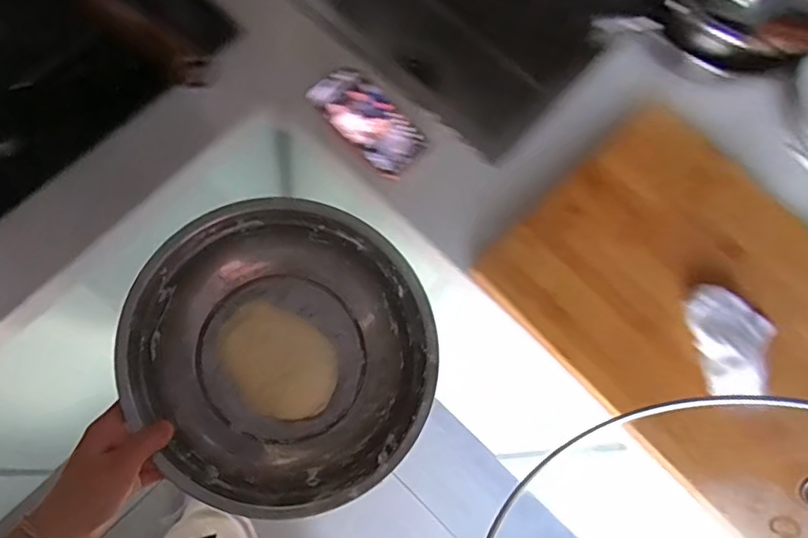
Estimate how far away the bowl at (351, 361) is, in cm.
45.7
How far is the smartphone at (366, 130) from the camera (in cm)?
71.0
